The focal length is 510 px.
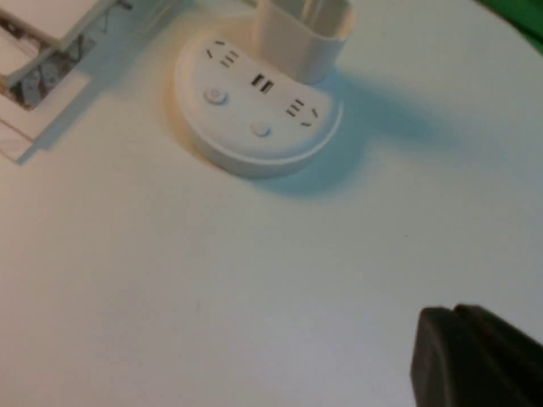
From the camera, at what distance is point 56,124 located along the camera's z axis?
382 millimetres

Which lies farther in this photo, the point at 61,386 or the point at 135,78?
the point at 135,78

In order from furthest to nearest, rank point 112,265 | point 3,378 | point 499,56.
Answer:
point 499,56
point 112,265
point 3,378

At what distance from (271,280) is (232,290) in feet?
0.099

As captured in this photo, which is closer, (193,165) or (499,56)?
(193,165)

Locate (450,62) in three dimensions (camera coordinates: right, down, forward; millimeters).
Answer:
(168, -132, 487)

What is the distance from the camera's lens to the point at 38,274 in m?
0.342

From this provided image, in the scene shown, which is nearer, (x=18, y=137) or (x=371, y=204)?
(x=18, y=137)

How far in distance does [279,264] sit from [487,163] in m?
0.213

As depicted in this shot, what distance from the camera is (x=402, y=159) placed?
1.434 feet

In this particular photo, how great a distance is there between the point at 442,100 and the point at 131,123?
27.4cm

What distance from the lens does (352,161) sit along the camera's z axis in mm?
426

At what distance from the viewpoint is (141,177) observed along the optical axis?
0.382 meters

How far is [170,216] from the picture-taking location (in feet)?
1.233

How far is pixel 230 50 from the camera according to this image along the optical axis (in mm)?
402

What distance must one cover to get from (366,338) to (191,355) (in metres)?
0.127

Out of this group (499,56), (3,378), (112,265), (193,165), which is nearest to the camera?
(3,378)

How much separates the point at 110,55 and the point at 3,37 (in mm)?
76

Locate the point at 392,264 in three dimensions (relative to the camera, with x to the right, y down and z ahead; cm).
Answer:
(9.4, 4.8, 39.9)

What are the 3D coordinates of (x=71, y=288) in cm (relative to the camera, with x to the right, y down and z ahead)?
(-13.4, 5.7, 34.3)

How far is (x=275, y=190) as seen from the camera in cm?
40.1

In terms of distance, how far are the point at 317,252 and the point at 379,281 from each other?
0.172ft

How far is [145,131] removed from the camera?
396mm
